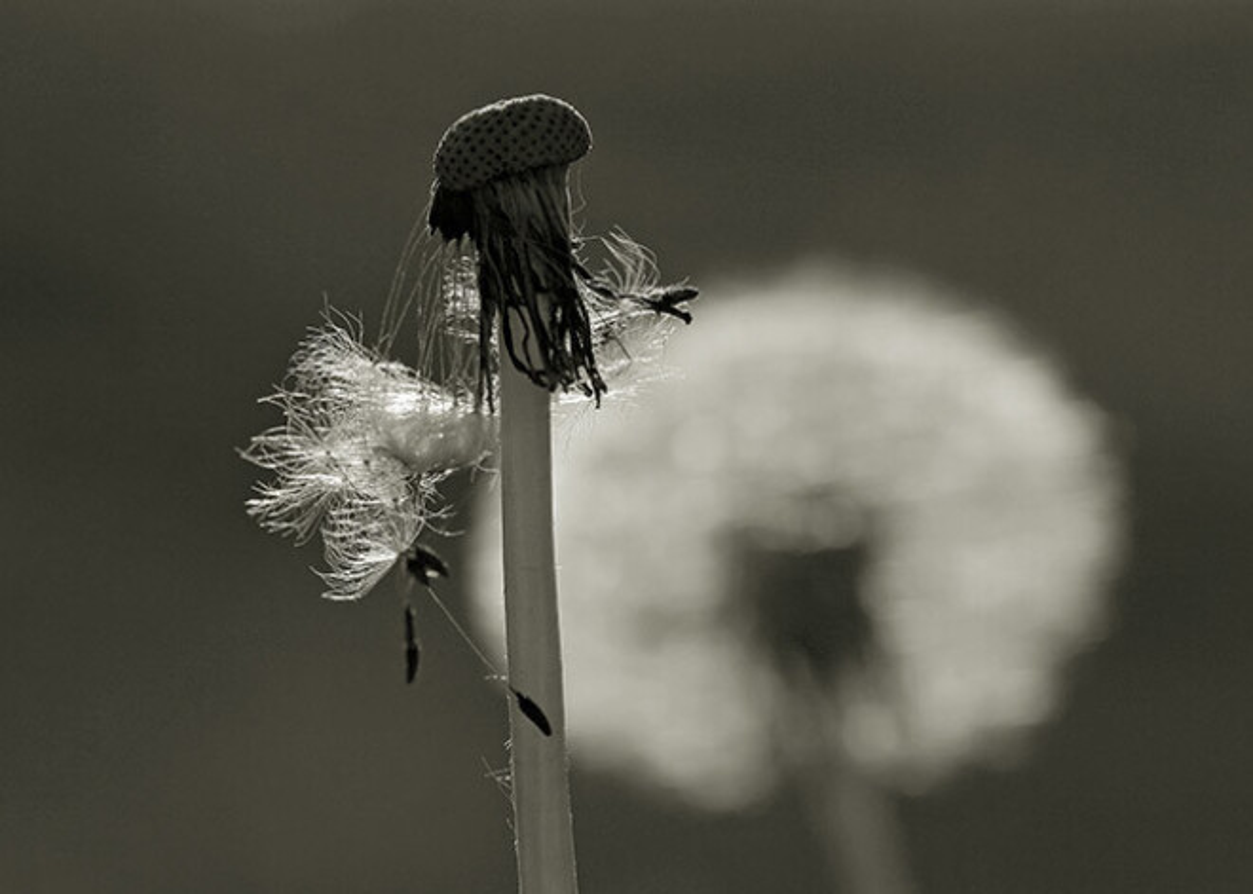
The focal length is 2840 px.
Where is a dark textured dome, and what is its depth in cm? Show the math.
Location: (509, 141)
Endpoints: (435, 162), (585, 120)
Size in pixels = sqrt((585 - 435)**2 + (162 - 120)**2) = 156 px
Real size ~ 1.0 cm
Distance from the camera = focal length * real size / size in pixels = 2840 * 1.0 / 156 = 18.2 cm
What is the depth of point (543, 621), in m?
0.18
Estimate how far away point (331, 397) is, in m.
0.20
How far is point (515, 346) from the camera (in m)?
0.18
